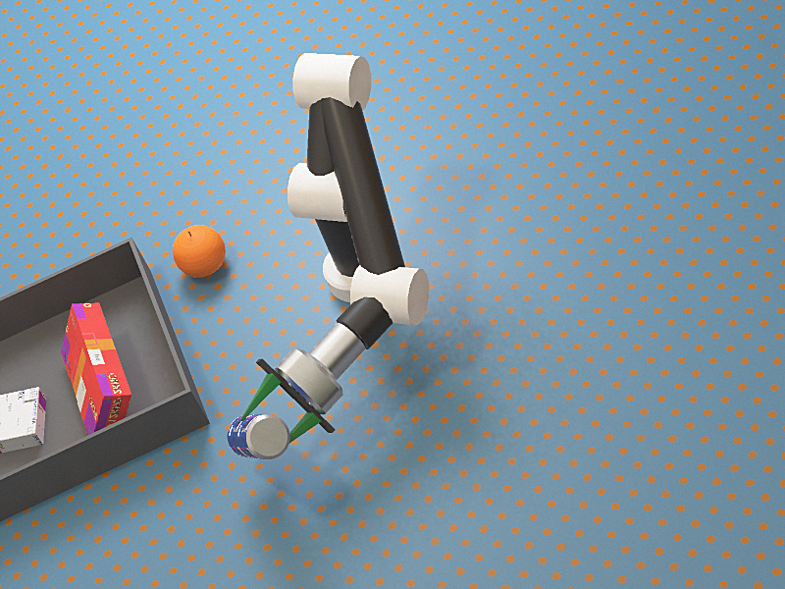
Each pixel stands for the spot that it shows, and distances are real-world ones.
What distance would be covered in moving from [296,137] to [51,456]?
2.068ft

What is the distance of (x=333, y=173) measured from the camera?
2.292 m

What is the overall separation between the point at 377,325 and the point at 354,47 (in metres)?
0.655

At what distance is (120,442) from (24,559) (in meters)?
0.190

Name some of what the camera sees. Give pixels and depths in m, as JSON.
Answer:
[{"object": "box", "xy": [94, 368], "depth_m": 2.342}]

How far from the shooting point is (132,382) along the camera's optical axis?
8.000 feet

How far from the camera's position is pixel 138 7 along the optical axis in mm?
2929

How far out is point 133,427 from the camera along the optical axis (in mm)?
2319

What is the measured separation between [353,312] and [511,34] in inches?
25.14

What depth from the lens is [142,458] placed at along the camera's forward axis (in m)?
2.358

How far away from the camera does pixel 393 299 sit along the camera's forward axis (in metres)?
2.225

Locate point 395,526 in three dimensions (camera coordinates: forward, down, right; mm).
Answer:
(2196, 281, 4)

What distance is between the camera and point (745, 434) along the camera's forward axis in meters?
2.153

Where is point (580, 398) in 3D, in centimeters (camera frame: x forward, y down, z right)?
(224.5, 12.8, 23.2)

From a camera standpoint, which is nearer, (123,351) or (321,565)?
(321,565)

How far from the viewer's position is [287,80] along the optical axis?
273.3 centimetres
